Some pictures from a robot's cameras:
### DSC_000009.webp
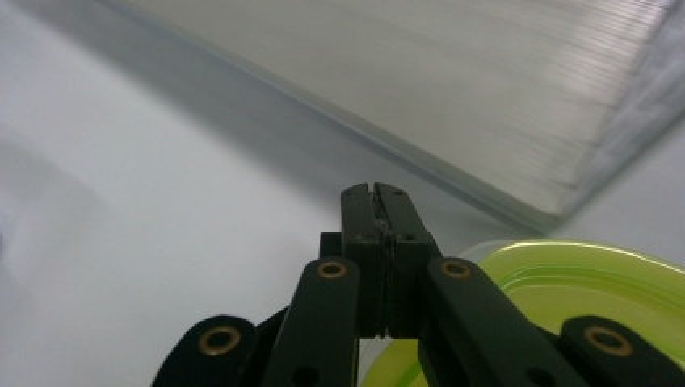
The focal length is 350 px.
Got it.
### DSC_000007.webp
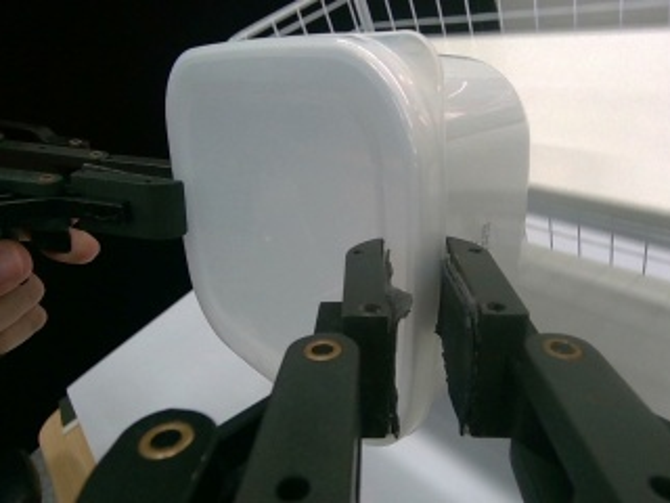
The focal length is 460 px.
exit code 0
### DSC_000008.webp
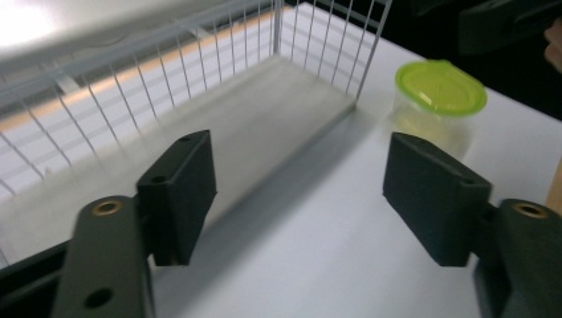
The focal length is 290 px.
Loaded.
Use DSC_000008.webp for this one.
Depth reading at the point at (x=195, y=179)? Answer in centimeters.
8.8 cm.
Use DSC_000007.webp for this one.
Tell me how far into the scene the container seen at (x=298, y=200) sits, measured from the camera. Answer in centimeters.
15.6 cm.
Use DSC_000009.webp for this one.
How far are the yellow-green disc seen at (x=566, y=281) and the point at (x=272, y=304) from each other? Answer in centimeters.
11.3 cm.
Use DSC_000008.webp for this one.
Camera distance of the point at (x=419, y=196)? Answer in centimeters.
8.9 cm.
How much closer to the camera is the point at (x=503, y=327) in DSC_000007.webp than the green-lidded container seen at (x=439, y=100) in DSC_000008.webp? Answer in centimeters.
26.3 cm.
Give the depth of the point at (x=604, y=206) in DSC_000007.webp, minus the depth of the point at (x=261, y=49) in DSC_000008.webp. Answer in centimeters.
-32.5 cm.
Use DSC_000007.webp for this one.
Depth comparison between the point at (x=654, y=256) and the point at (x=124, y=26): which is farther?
The point at (x=124, y=26).
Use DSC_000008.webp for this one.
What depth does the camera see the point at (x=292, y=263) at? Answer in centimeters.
26.3 cm.
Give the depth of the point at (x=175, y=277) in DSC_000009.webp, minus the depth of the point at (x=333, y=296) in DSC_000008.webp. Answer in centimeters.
-8.4 cm.
